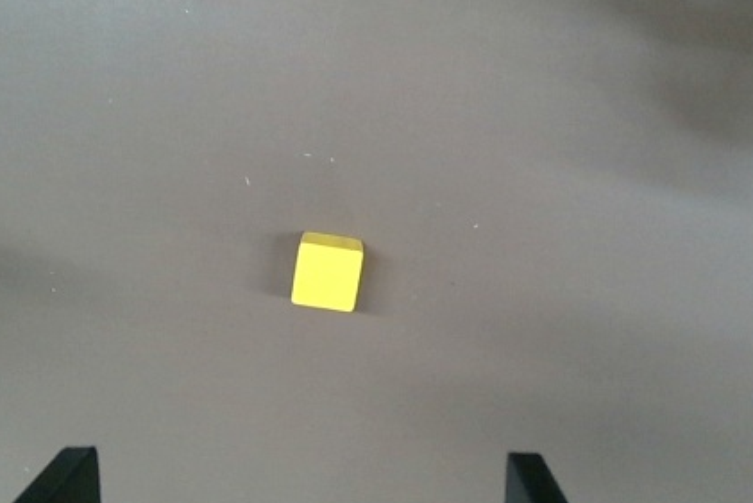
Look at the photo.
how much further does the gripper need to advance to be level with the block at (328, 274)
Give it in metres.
About 0.370 m, forward only.

